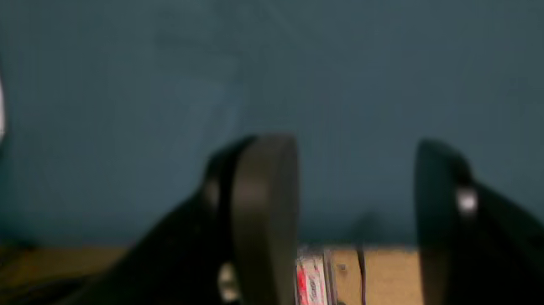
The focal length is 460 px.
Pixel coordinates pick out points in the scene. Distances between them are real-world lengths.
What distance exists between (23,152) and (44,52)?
0.04 meters

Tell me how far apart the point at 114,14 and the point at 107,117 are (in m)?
0.04

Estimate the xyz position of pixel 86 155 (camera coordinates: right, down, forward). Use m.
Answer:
(-0.077, 0.002, 0.211)

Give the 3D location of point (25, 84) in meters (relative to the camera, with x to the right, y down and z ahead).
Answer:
(-0.104, -0.028, 0.222)

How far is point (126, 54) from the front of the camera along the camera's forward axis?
20.1 centimetres

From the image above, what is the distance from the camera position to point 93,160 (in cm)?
21.0

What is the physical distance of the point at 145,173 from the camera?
198mm

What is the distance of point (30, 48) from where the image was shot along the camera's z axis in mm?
220

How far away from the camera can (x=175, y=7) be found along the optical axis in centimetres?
19.1

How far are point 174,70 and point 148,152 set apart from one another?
3.5cm

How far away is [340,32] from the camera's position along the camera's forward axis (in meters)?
0.17

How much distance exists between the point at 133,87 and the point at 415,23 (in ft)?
0.38

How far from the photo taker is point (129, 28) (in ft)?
0.66

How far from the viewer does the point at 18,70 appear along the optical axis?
0.733ft

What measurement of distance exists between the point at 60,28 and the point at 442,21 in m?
0.15

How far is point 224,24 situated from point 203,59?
1.6 cm

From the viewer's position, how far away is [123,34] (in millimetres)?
201

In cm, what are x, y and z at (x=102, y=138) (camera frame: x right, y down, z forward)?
(-6.9, -0.5, 20.8)
